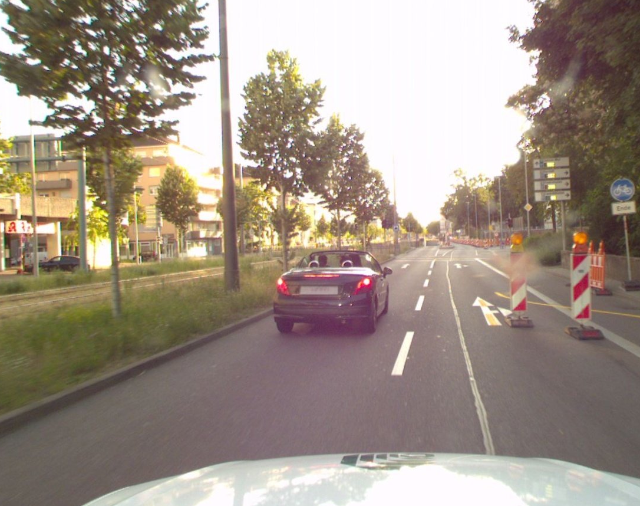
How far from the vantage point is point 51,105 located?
9052mm

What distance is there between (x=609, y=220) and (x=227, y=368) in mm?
19207

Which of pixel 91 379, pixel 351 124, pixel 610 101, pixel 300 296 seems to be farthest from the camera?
pixel 351 124

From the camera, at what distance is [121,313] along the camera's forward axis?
9.42 m

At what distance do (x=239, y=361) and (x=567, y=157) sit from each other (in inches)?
992

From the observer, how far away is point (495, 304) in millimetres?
12798

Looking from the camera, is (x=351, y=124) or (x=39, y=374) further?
(x=351, y=124)

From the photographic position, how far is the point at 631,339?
7.98 m

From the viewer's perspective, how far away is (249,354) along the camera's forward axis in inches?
308

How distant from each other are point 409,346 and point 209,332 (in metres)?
3.18

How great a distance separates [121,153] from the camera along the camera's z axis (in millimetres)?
9435

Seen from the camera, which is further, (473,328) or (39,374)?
(473,328)

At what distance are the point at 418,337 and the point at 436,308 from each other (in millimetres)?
3645

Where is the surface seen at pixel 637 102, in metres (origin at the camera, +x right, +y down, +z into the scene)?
(6.26, -2.91, 10.55)

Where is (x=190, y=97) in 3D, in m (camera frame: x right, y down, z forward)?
(-1.94, -2.35, 8.93)

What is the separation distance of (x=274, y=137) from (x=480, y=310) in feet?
28.3

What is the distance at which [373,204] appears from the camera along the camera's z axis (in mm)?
37748

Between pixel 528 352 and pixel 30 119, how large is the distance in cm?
794

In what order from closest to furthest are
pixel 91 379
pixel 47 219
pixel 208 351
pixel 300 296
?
pixel 91 379
pixel 208 351
pixel 300 296
pixel 47 219

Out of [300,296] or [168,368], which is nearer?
[168,368]

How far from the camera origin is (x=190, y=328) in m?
9.10

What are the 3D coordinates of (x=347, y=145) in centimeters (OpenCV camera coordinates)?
(150, -531, 2852)

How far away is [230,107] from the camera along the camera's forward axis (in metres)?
14.1
